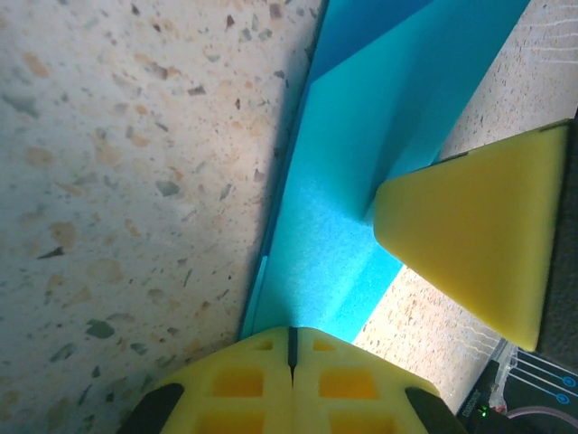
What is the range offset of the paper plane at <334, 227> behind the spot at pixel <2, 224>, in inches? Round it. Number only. 2
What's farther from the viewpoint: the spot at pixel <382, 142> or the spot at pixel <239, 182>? spot at pixel <382, 142>
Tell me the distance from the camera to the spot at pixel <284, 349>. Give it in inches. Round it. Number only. 3
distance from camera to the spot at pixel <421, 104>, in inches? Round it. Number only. 4
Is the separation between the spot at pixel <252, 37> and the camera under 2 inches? no
